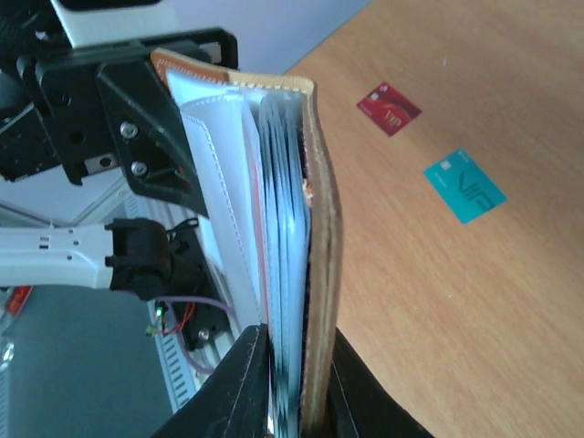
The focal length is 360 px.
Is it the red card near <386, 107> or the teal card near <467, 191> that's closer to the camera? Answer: teal card
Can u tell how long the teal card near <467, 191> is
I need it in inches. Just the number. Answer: 3.2
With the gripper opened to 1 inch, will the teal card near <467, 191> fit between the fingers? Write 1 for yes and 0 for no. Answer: 0
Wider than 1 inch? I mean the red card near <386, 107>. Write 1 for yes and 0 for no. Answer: 1
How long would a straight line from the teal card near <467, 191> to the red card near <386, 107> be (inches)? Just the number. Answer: 6.7
